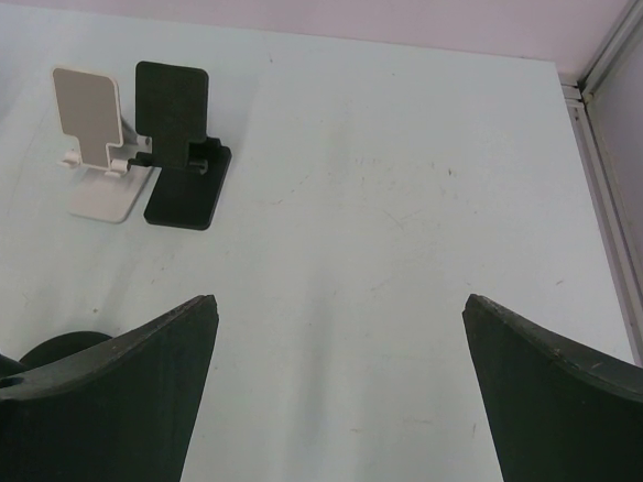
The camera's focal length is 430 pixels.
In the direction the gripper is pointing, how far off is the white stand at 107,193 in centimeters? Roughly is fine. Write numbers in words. Twenty-six centimetres
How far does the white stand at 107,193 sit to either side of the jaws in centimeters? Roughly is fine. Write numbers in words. Left twenty-five centimetres
